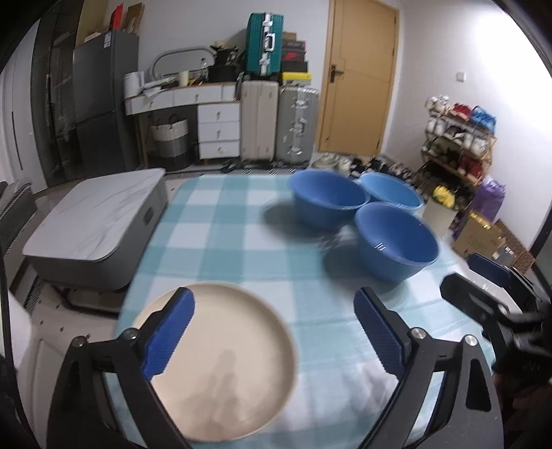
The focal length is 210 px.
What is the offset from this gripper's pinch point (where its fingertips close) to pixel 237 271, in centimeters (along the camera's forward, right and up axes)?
(19.9, -5.9, -3.4)

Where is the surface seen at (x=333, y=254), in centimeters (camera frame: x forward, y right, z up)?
(37.8, 10.9, -4.6)

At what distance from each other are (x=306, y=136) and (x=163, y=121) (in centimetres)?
132.5

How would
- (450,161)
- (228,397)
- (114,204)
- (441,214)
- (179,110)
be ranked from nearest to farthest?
(228,397) → (114,204) → (441,214) → (450,161) → (179,110)

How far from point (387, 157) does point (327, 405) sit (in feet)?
9.021

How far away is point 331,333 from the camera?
254 mm

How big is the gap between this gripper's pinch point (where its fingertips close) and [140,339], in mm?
86

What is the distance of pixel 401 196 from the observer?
475 millimetres

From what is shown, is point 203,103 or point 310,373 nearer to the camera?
point 310,373

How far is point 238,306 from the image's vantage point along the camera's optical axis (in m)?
0.253

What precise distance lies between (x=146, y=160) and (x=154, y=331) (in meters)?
2.036

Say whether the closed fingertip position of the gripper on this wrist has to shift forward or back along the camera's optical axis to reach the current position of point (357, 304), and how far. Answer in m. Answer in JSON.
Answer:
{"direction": "back", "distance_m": 0.025}

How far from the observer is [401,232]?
0.368m

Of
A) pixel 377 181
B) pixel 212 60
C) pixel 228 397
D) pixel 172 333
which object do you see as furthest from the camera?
pixel 212 60

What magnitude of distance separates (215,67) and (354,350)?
1806 millimetres

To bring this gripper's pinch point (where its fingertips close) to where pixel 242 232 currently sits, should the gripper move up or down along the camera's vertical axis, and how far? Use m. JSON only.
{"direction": "up", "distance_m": 0.028}

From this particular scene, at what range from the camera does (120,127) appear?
128.4 centimetres

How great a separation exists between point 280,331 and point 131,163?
79.25 inches

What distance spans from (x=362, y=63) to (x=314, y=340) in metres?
2.563

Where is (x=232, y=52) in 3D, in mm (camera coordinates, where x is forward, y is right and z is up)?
(1187, -321, 1359)

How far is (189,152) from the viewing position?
1698 millimetres

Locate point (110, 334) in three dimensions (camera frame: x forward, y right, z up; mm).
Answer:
(538, -612, -394)

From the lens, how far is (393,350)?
0.209 ft

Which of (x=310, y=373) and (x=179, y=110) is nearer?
(x=310, y=373)

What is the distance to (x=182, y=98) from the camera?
1.293 m

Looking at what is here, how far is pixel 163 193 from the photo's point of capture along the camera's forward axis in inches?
32.55
